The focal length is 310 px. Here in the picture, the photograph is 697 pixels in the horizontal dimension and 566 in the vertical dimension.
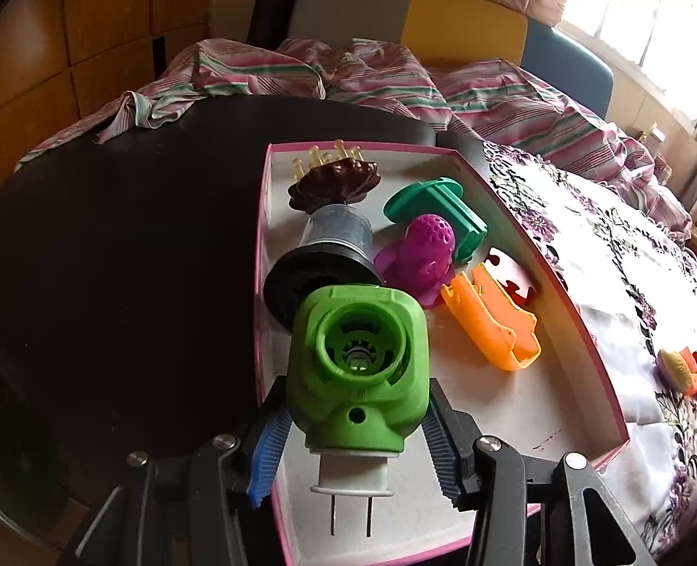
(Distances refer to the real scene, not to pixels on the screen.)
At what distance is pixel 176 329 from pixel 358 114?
40.9 centimetres

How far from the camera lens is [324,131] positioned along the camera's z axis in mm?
362

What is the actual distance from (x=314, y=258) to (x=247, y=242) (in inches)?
4.09

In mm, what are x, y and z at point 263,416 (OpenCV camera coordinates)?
(-27, 41, 87)

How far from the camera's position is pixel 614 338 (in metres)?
0.196

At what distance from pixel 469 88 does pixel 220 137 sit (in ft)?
1.936

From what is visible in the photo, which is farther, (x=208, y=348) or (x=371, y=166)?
(x=371, y=166)

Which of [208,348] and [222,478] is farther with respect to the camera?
[208,348]

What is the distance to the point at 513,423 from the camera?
14.0 centimetres

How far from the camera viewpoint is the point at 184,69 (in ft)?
1.511

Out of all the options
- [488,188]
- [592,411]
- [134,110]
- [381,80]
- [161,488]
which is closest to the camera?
[161,488]

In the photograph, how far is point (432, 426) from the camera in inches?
3.58

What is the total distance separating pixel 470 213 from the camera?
0.653ft

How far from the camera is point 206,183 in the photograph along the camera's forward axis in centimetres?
26.7

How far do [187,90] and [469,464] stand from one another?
657mm

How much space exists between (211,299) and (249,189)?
0.125 m

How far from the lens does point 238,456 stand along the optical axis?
0.228ft

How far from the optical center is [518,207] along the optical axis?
0.298 metres

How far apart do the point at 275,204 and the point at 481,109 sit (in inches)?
24.29

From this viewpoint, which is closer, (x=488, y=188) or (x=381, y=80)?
(x=488, y=188)

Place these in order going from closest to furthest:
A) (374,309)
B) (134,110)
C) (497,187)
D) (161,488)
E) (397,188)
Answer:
1. (161,488)
2. (374,309)
3. (397,188)
4. (497,187)
5. (134,110)

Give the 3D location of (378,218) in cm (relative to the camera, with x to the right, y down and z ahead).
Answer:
(2.3, -5.1, 23.8)

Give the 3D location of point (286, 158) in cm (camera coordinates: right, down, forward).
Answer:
(-5.7, -11.6, 26.1)
